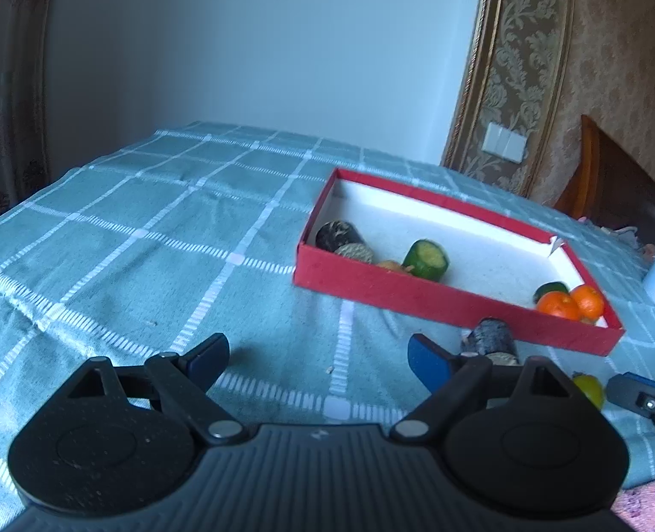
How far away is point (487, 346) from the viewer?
0.161 metres

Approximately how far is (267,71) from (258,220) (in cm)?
62.0

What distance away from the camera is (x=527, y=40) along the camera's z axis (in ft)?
2.061

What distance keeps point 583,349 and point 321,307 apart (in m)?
0.236

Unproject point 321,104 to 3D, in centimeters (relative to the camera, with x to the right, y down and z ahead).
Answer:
(-1.4, -42.6, 76.7)

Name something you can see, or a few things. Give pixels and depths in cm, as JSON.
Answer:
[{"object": "checked cloth", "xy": [135, 228], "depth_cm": 23.5}]

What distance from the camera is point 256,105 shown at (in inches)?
29.27

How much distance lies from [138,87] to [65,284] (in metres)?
0.762

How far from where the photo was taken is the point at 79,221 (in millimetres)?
224

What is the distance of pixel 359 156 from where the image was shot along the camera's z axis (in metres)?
0.564

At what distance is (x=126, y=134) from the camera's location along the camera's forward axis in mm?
707

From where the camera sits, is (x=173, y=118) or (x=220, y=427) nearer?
(x=220, y=427)

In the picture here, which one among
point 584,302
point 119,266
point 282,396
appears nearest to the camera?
point 282,396

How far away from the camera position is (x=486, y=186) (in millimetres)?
610

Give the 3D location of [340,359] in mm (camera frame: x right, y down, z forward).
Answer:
(8, 52, 173)

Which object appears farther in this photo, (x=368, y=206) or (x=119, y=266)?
(x=368, y=206)

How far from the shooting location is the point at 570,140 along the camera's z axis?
2.927 ft

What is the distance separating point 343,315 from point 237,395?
89 millimetres
